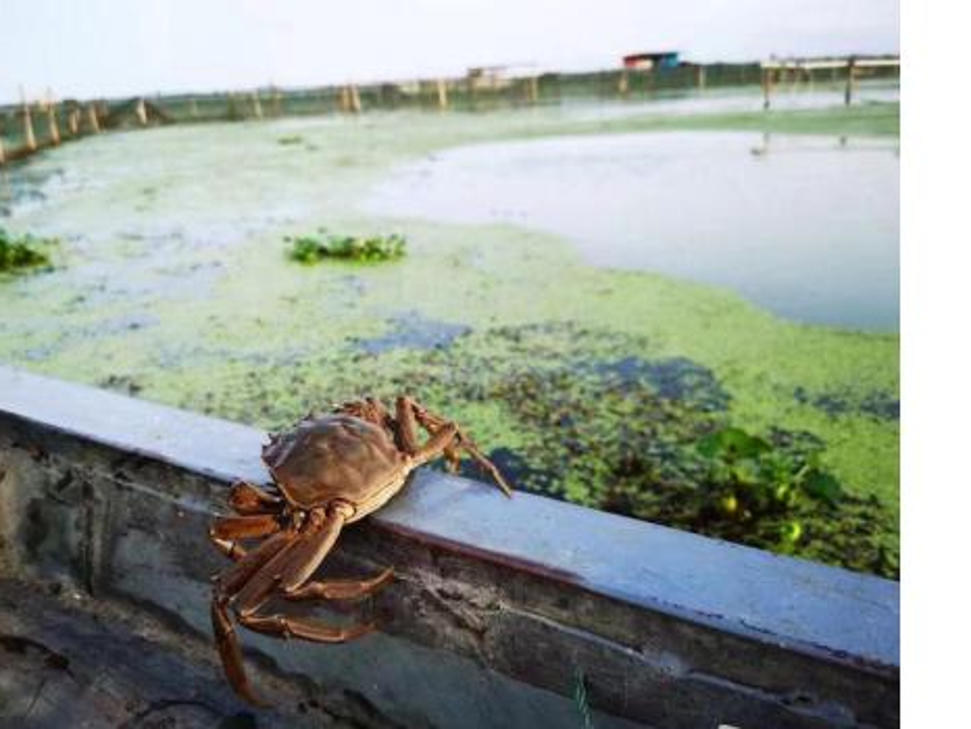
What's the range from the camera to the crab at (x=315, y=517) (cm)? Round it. 44cm
